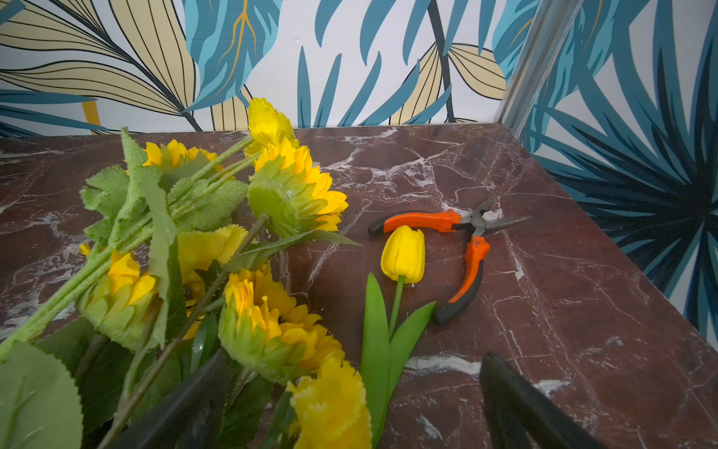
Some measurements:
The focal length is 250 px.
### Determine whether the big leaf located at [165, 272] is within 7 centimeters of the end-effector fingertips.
No.

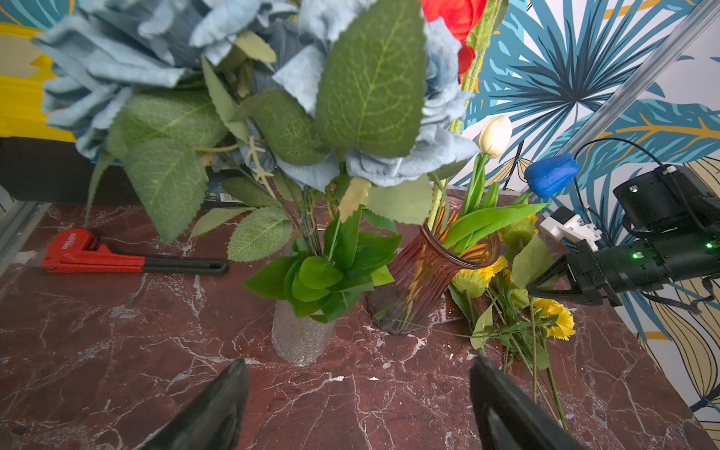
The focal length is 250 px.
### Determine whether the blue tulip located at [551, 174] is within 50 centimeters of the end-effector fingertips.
Yes.

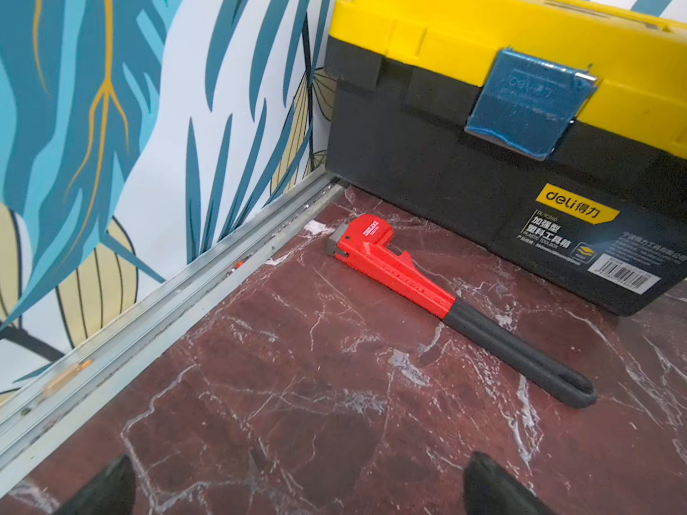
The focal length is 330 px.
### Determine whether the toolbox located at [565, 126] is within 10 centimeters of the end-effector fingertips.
No.

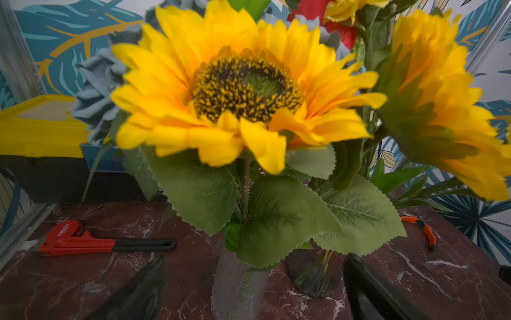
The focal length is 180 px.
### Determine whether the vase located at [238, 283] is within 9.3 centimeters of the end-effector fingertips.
No.

